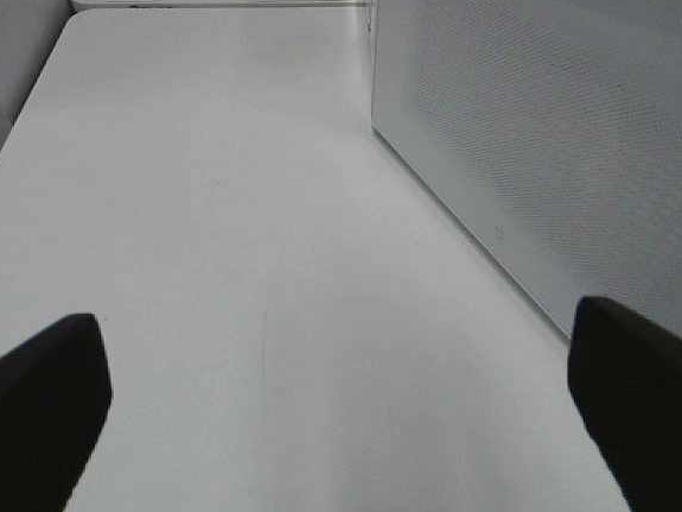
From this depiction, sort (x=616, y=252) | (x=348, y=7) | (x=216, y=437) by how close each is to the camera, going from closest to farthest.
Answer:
(x=616, y=252) → (x=216, y=437) → (x=348, y=7)

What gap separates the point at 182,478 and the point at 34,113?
1.334 ft

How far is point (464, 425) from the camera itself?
37.0 centimetres

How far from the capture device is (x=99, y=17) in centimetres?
68.7

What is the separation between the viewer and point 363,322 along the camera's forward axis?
1.372 ft

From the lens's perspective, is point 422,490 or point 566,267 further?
point 566,267

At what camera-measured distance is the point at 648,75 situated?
10.71 inches

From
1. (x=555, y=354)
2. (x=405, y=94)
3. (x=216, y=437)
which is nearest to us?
(x=216, y=437)

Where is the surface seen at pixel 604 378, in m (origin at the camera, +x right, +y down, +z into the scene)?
(0.049, 0.023, 0.111)

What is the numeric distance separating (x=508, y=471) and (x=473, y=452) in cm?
2.1

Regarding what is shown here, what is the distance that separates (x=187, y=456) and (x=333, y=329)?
0.123 metres

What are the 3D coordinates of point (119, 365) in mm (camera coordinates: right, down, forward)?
(-149, 73, 400)

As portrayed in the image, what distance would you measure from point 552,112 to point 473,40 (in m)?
0.075

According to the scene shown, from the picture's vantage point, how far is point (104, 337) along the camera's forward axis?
413mm

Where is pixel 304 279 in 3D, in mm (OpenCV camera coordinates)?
(-28, 18, 442)

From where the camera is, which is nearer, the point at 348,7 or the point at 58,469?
the point at 58,469

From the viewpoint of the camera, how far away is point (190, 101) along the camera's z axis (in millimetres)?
583

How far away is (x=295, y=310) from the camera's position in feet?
1.393

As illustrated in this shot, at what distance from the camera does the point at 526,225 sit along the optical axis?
0.397 metres

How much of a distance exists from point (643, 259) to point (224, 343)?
0.872ft

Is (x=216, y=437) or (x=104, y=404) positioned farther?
(x=216, y=437)

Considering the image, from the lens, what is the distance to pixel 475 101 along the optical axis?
0.394 metres

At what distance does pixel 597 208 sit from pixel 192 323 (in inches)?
10.83
